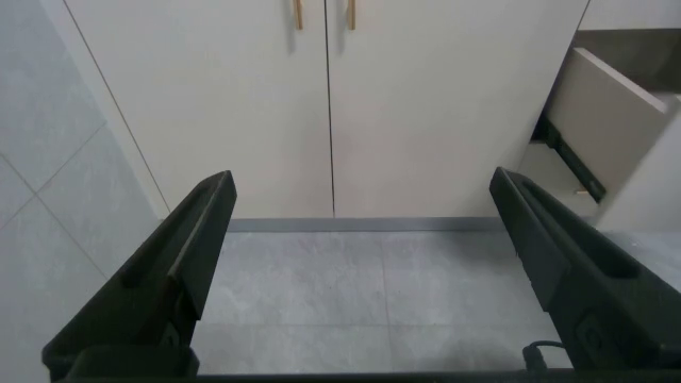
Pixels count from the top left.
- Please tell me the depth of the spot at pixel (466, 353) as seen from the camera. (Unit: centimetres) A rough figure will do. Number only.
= 74
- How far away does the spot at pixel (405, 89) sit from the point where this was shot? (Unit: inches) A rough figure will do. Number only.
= 25
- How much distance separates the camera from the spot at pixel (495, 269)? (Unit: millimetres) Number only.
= 892
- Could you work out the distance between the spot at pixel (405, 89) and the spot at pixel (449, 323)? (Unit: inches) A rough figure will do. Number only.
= 21
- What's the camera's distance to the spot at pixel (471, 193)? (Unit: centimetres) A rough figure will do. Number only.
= 82
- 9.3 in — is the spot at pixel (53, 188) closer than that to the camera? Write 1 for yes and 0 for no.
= 0
